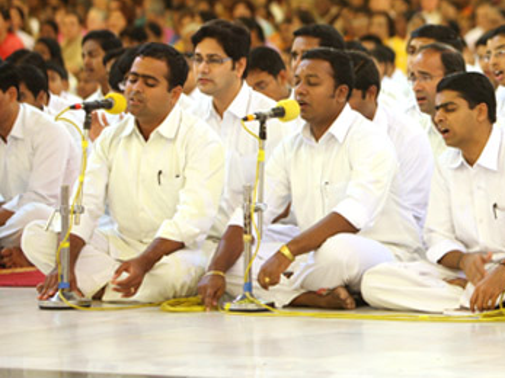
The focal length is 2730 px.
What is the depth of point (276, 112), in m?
12.15
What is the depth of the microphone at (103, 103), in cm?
1268.4
